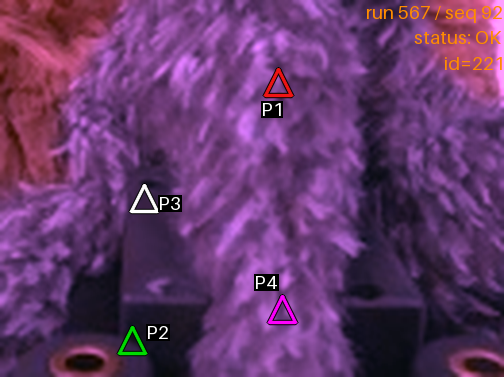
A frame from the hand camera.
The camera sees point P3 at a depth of 9.3 centimetres.
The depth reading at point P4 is 7.5 centimetres.
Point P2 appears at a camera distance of 7.8 centimetres.
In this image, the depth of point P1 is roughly 8.5 centimetres.
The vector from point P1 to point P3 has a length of 2.0 centimetres.
